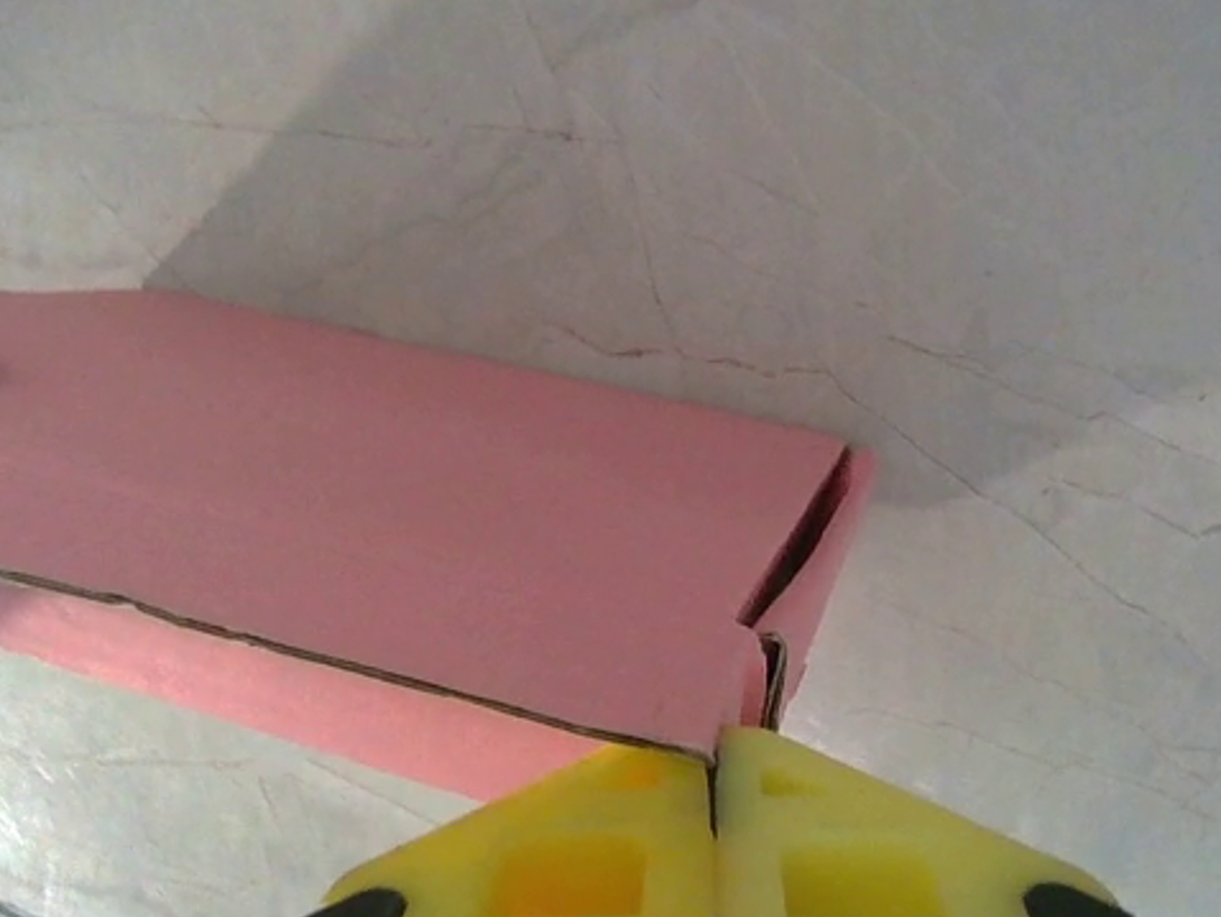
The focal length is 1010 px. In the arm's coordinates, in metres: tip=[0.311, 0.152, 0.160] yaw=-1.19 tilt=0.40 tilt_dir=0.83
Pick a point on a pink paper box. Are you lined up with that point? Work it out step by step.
Pink paper box: at (443, 568)
Where the gripper would land: (821, 488)
Error right in the image ≈ -0.035 m
Error up in the image ≈ 0.014 m, ignoring height (the point only appears below the landing spot because of the viewpoint)
Image right, in the arm's axes = (cos(yaw), sin(yaw)) = (cos(-1.19), sin(-1.19)) = (0.372, -0.928)
Image up, in the arm's axes = (-sin(yaw), cos(yaw)) = (0.928, 0.372)
Move = error right * image right + error up * image up = -0.035 * (0.372, -0.928) + 0.014 * (0.928, 0.372) = (0.000, 0.038) m
New position = tip + move = (0.311, 0.152) + (0.000, 0.038) = (0.311, 0.190) m
Distance to move = sqrt(0.000^2 + 0.038^2) = 0.038 m
Lined up (within 0.02 m)? 0.038 >= 0.02, so no
